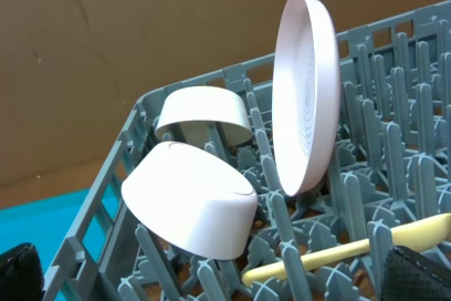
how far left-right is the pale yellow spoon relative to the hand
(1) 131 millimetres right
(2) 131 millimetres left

1

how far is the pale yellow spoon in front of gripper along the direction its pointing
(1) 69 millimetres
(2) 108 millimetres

2

